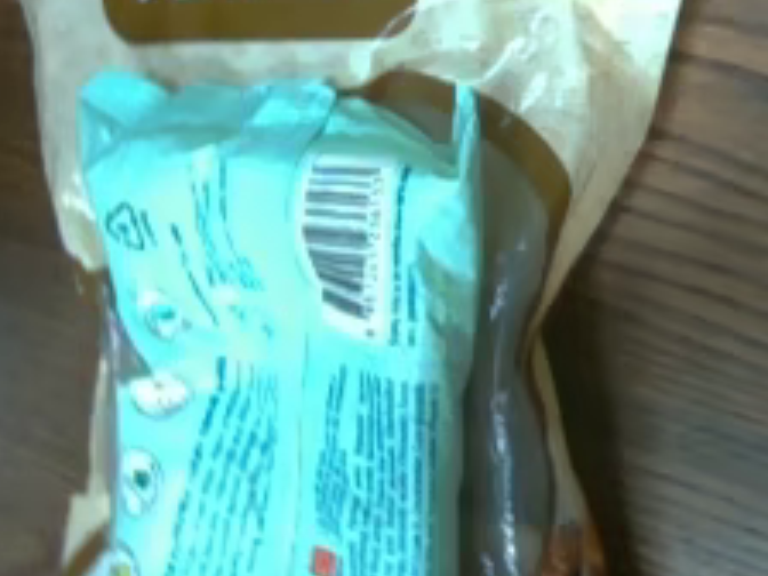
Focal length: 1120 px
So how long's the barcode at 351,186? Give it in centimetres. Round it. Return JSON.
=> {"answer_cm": 3}
